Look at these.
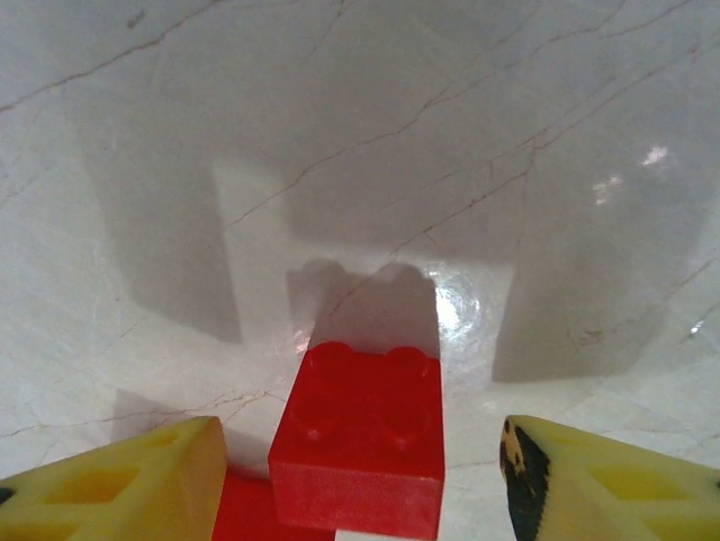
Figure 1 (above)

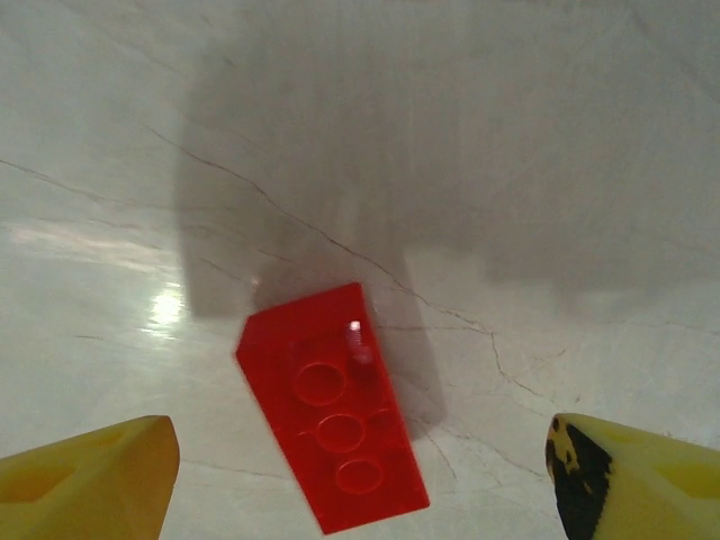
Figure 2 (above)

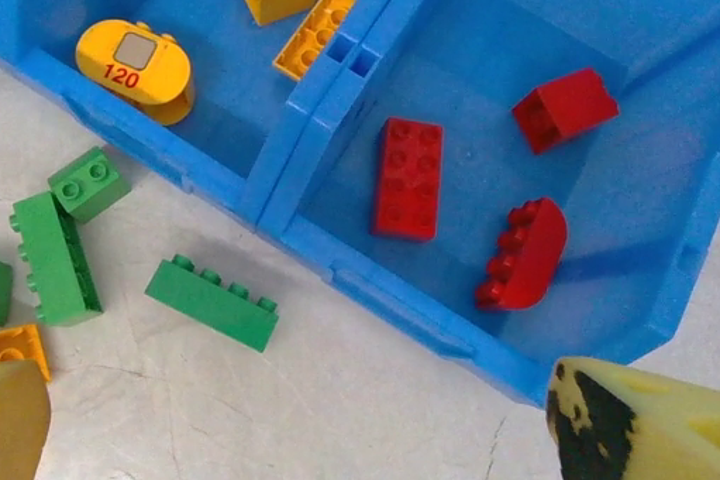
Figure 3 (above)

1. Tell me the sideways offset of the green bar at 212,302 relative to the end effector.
left 4 cm
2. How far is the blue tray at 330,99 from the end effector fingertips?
14 cm
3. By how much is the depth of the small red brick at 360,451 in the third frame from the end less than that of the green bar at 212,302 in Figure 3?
19 cm
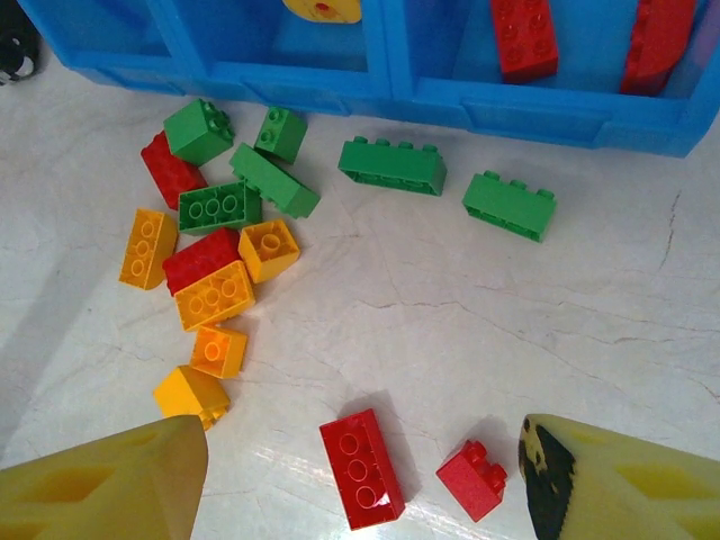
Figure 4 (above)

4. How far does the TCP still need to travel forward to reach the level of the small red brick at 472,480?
9 cm
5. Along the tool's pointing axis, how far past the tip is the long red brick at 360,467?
12 cm
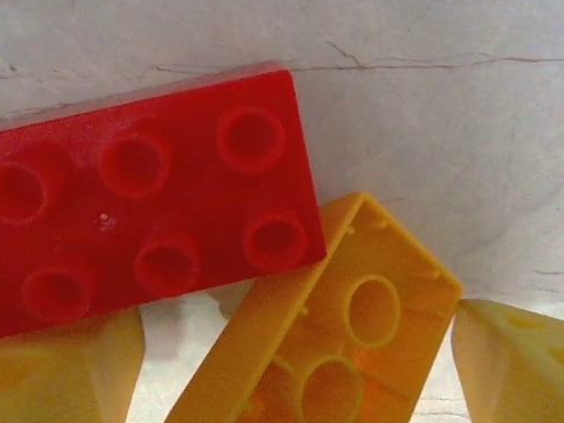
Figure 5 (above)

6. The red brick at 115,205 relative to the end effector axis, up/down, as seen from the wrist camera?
up 4 cm
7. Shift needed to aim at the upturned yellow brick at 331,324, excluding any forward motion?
right 1 cm / up 1 cm
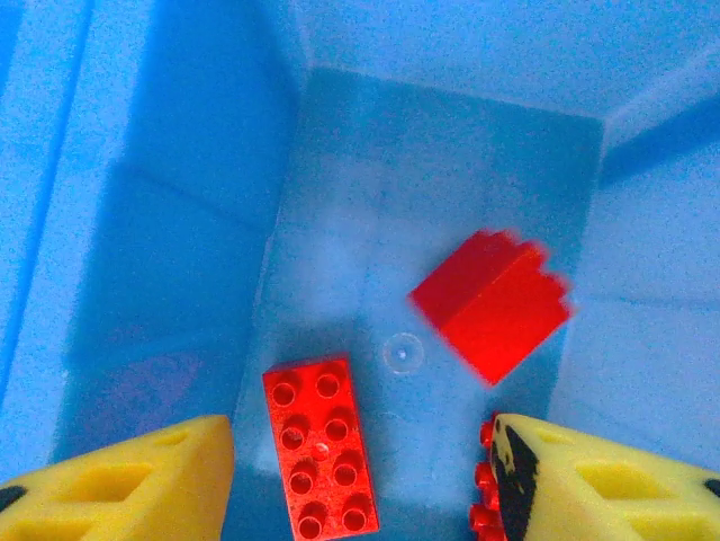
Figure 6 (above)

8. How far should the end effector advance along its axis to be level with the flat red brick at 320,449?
5 cm
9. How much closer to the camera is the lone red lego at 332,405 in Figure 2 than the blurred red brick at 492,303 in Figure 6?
2 cm
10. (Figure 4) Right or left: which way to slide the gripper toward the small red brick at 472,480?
right
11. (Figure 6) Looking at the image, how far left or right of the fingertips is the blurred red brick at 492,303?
right 4 cm
